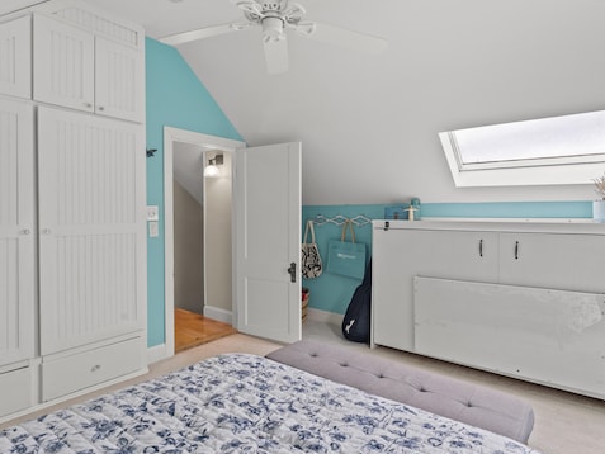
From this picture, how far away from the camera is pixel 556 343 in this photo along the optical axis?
2.74 meters

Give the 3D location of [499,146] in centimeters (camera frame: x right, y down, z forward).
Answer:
(164, -67, 336)

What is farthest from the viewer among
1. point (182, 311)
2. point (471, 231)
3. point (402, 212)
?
point (182, 311)

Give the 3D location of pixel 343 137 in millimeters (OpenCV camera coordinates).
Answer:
(367, -808, 3632)

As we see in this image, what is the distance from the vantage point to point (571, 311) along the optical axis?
2682mm

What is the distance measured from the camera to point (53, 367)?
101 inches

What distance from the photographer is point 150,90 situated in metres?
3.23

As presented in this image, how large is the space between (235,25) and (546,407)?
9.56 ft

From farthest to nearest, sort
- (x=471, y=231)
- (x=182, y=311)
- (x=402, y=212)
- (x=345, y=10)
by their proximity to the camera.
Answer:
(x=182, y=311) → (x=402, y=212) → (x=471, y=231) → (x=345, y=10)

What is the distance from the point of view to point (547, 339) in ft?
9.12

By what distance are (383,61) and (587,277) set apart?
1984 mm

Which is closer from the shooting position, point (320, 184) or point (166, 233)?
point (166, 233)

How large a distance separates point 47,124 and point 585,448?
141 inches

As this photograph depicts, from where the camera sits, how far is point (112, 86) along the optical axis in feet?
9.25

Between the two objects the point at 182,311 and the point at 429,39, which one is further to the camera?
the point at 182,311

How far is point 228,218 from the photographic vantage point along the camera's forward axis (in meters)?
4.47

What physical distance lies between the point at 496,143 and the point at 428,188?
26.0 inches

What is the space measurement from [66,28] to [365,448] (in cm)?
290

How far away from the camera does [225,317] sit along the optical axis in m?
4.54

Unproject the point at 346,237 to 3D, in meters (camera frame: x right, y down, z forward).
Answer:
(0.49, 0.12, 4.43)

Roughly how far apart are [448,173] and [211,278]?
283cm

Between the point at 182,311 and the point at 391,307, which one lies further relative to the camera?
the point at 182,311

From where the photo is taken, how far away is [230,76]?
349 cm
